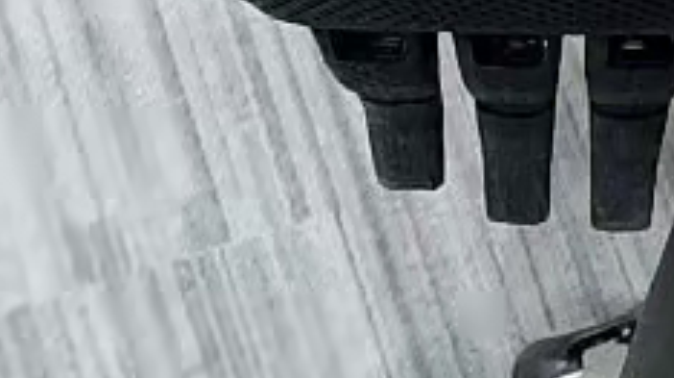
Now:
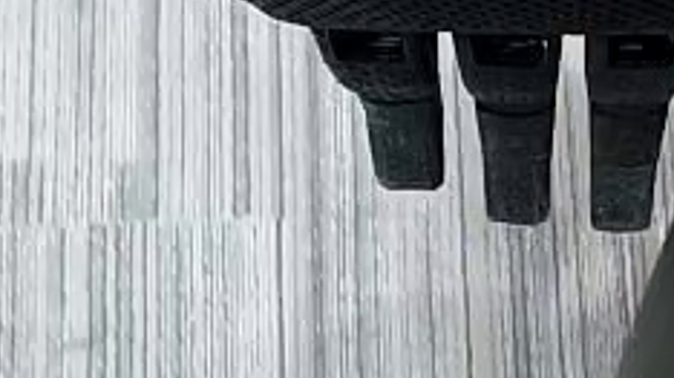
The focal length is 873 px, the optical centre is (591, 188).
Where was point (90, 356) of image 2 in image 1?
[211, 377]
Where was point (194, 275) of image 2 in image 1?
[278, 283]
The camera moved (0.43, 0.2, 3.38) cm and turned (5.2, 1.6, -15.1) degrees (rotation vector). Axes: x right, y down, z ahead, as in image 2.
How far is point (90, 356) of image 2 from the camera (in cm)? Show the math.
Match in image 1: (211, 377)
Lens distortion: small
Corrected for the turn = (211, 377) rotated by (-5.2, -1.6, 15.1) degrees = (126, 351)
Shift in x = 126 - 90 = 36 px
Pixels from centre = 126 - 591 = -465 px
Depth = (focal length * move right - pixels from centre * move ahead) / shift = (873 * 0.43 - (-465) * 3.38) / 36 = (375.39 - (-1571.7)) / 36 = 1947.09 / 36 = 54.1 cm
